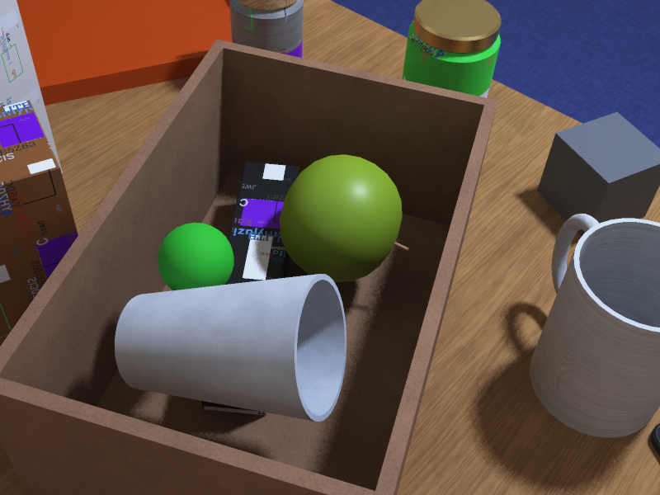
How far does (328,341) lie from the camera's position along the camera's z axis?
450 millimetres

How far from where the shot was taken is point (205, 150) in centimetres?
58.8

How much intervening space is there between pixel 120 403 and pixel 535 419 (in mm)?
262

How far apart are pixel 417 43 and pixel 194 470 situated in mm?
408

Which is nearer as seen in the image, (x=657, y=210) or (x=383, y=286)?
(x=383, y=286)

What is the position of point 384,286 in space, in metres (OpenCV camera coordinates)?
(0.039, 0.028, 0.584)

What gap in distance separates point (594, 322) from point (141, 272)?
278mm

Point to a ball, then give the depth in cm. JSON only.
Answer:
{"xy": [195, 257], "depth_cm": 44.5}

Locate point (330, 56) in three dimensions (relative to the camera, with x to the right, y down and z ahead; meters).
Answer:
(0.000, -0.180, 0.774)

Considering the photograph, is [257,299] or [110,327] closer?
[257,299]

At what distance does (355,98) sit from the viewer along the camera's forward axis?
0.568 m

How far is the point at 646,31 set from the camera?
2.143 meters

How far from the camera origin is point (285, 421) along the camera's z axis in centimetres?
50.8

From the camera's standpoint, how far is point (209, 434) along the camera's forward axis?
19.69 inches

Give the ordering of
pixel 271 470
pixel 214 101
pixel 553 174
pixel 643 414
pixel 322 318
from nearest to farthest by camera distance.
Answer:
pixel 271 470 < pixel 322 318 < pixel 643 414 < pixel 214 101 < pixel 553 174

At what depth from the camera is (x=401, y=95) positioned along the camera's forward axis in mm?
554

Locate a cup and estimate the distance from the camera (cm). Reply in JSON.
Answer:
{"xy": [239, 345], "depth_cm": 39.5}

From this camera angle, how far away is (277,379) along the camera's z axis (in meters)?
0.387

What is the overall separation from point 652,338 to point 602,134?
0.229 meters
